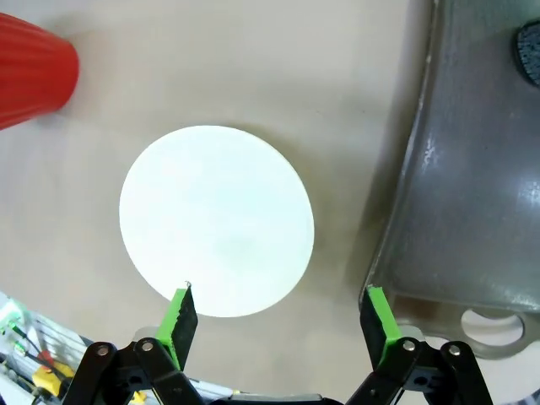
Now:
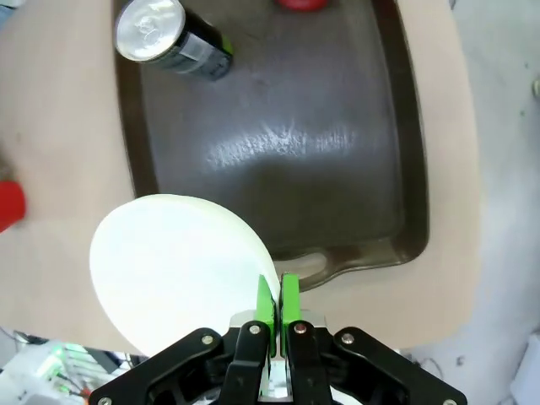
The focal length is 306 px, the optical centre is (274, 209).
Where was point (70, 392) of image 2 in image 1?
[26, 353]
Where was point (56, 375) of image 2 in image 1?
[12, 328]
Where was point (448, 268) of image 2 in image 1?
out of view
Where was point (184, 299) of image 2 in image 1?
out of view
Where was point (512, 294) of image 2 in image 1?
hidden
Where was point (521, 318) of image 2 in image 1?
hidden
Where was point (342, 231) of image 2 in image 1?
out of view
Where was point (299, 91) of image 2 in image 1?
out of view
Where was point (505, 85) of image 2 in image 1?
out of view
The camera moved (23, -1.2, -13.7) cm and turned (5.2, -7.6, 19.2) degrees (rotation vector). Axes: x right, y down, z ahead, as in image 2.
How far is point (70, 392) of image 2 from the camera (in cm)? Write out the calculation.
Match in image 1: (26, 353)
Lens distortion: too large to triangulate
Depth by eye: about 60.9 cm
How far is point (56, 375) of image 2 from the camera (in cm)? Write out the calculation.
Match in image 1: (12, 328)
Lens distortion: too large to triangulate
Depth by eye: about 59.9 cm
